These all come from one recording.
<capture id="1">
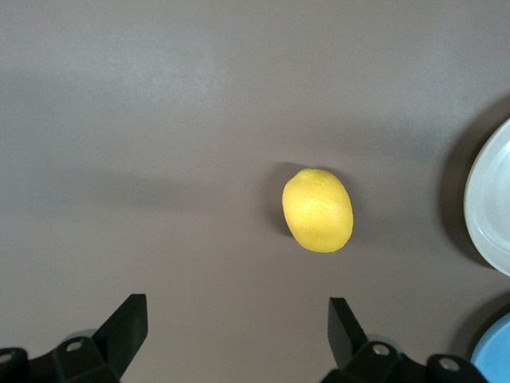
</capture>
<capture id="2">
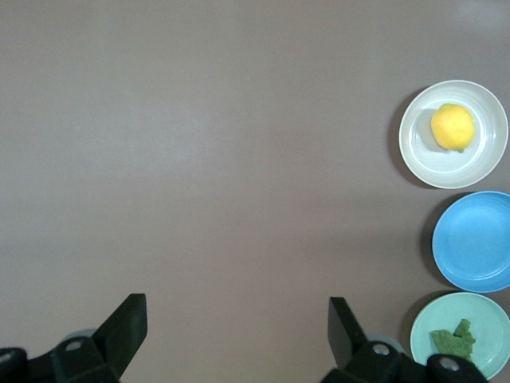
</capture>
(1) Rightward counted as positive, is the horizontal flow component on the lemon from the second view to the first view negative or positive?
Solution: negative
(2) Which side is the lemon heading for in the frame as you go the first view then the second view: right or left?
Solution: right
